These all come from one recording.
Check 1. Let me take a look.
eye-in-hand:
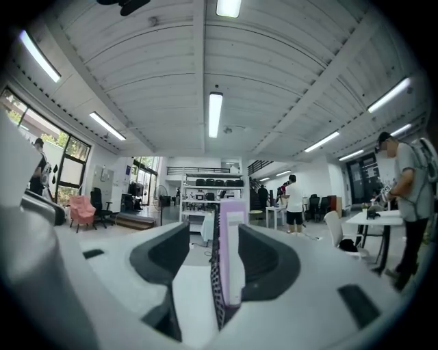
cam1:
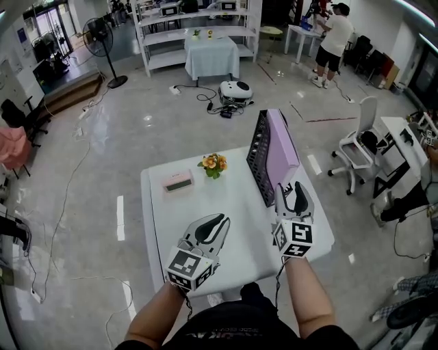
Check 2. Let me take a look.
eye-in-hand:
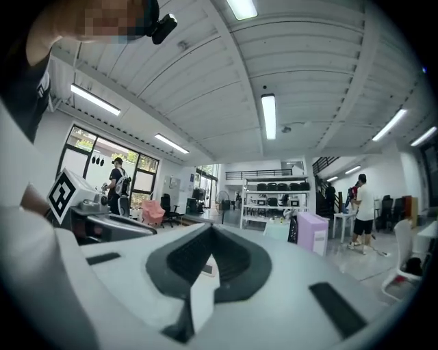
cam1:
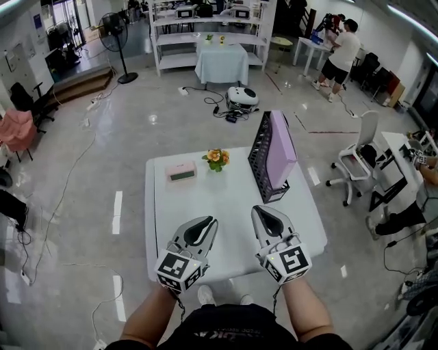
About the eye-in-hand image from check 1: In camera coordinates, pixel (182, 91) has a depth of 1.50 meters.
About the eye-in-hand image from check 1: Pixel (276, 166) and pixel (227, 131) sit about 3.65 meters from each other.
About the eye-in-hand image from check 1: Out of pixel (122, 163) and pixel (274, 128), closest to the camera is pixel (274, 128).
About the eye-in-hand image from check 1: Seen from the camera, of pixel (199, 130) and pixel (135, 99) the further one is pixel (199, 130).
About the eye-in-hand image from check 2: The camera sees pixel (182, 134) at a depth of 2.73 meters.
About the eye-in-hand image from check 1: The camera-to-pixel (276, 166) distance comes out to 4.49 meters.
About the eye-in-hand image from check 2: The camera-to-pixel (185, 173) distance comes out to 5.34 meters.
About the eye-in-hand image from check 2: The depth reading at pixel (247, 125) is 2.26 meters.
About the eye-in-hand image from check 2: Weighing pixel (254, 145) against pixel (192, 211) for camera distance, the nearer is pixel (254, 145).
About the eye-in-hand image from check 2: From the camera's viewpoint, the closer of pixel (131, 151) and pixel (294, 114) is pixel (294, 114).
